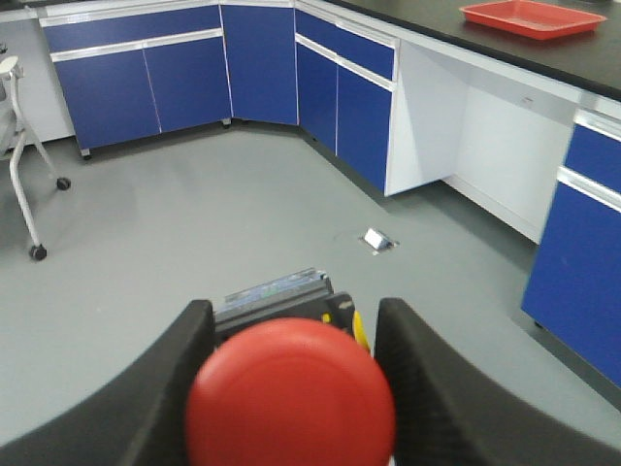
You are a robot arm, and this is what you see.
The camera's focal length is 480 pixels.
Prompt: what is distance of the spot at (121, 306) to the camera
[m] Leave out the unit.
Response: 1.54

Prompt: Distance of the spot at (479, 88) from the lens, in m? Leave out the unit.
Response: 1.74

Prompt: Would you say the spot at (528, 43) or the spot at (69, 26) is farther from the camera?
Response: spot at (69, 26)

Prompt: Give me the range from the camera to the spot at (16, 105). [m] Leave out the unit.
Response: 1.80

